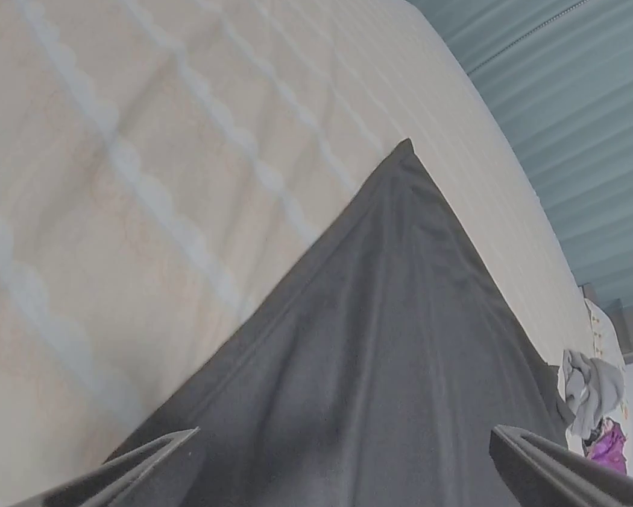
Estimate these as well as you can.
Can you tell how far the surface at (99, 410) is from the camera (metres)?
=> 0.108
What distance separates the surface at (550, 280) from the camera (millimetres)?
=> 712
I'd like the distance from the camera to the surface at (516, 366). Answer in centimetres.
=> 35.8
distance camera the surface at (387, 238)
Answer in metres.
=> 0.262
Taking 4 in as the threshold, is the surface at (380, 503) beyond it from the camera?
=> Yes.
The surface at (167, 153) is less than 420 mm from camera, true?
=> Yes.
